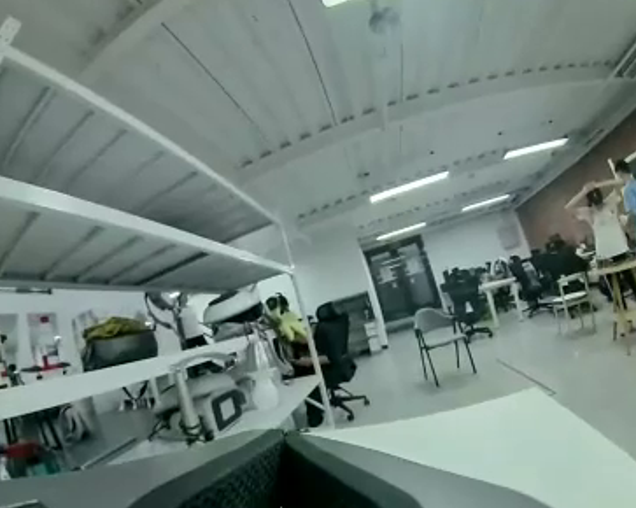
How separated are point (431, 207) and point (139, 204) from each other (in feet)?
16.104

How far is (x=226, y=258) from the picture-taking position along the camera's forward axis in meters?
1.237

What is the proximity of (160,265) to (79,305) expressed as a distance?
4.969 m

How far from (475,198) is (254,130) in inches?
170.63

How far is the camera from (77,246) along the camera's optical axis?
26.33 inches

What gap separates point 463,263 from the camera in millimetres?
4774

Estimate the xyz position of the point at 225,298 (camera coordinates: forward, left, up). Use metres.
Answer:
(1.254, 0.463, -0.217)

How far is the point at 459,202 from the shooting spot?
4915mm

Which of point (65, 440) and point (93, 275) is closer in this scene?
point (93, 275)

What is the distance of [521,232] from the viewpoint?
4.649 m

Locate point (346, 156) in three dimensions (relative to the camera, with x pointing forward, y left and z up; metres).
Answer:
(3.423, -0.371, 1.261)

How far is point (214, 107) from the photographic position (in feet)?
6.796

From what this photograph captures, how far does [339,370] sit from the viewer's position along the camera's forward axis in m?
2.258

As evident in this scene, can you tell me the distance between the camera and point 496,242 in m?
4.713

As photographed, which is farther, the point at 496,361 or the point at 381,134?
the point at 381,134

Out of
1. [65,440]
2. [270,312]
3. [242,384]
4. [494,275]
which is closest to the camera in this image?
[242,384]

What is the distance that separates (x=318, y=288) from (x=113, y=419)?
406.0 cm

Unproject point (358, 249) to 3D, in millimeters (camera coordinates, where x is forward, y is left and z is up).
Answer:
(5003, -756, 88)

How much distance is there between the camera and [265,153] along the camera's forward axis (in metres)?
2.906

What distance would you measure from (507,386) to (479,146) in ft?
11.728

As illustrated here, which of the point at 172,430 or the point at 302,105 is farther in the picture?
the point at 302,105

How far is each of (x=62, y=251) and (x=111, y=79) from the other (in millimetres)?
1536

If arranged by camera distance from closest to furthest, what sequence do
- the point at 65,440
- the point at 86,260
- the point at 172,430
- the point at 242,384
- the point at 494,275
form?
1. the point at 86,260
2. the point at 172,430
3. the point at 242,384
4. the point at 65,440
5. the point at 494,275
